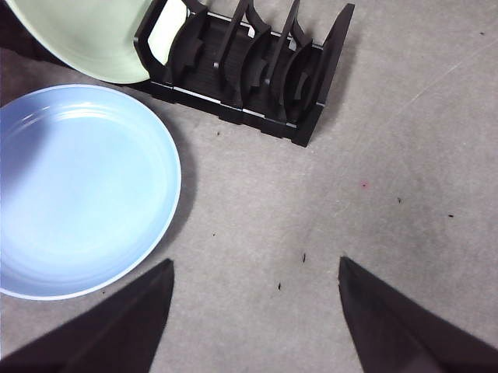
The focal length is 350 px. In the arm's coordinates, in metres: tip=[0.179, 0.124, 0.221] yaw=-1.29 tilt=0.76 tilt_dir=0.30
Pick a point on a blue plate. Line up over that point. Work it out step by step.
Blue plate: pixel (90, 163)
Going straight down, the gripper lands at: (257, 305)
Gap right in the image ≈ -0.162 m
Gap up in the image ≈ 0.127 m
Image right, in the arm's axes = (cos(yaw), sin(yaw)) = (cos(-1.29), sin(-1.29)) = (0.277, -0.961)
Image up, in the arm's axes = (-sin(yaw), cos(yaw)) = (0.961, 0.277)
Move = gap right * image right + gap up * image up = -0.162 * (0.277, -0.961) + 0.127 * (0.961, 0.277) = (0.077, 0.191) m
Goal = tip + move = (0.179, 0.124) + (0.077, 0.191) = (0.256, 0.315) m
Distance to move = sqrt(0.077^2 + 0.191^2) = 0.206 m
Lined up to begin with (within 0.02 m)? 0.206 >= 0.02, so no
